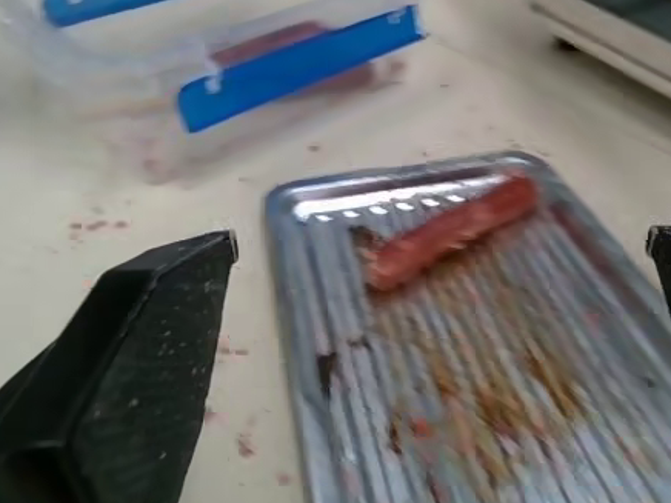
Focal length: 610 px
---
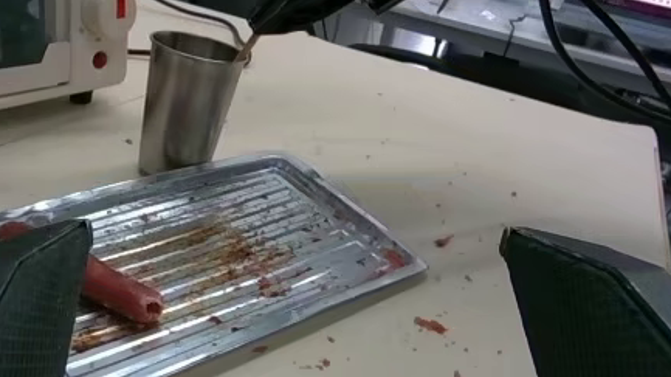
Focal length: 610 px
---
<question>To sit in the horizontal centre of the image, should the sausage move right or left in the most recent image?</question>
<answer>right</answer>
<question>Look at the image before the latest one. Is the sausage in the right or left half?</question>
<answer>right</answer>
